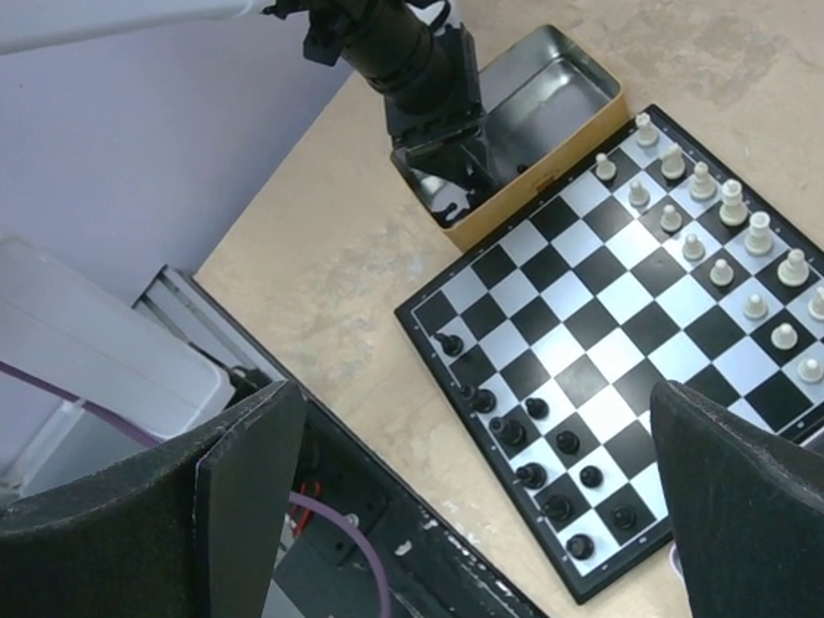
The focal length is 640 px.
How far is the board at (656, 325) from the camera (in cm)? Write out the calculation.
Real size ≈ 28.1 cm
Opposite edges: (482, 452), (792, 227)
Size in the image = √((792 − 482)² + (452 − 227)²) = 383 px
Distance from the camera = focal length × real size / size in the image = 640 × 28.1 / 383 = 47.0 cm
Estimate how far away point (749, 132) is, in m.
0.509
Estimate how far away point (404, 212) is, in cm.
60.9
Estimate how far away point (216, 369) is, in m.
0.419
